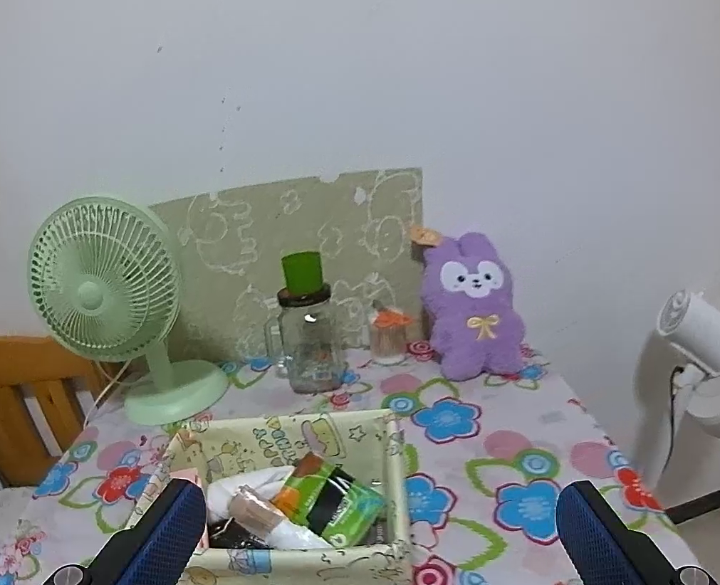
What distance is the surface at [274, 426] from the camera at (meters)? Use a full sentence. From the lens, the surface at [274, 426] is about 0.356m away.
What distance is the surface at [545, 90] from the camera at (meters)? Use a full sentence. From the lens, the surface at [545, 90] is about 0.604m away.
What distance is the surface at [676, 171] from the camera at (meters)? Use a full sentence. From the lens, the surface at [676, 171] is about 0.638m away.
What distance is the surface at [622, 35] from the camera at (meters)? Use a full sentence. From the lens, the surface at [622, 35] is about 0.565m away.
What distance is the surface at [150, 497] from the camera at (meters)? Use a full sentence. From the lens, the surface at [150, 497] is about 0.275m away.
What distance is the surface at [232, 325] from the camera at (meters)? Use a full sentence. From the lens, the surface at [232, 325] is about 0.706m away.
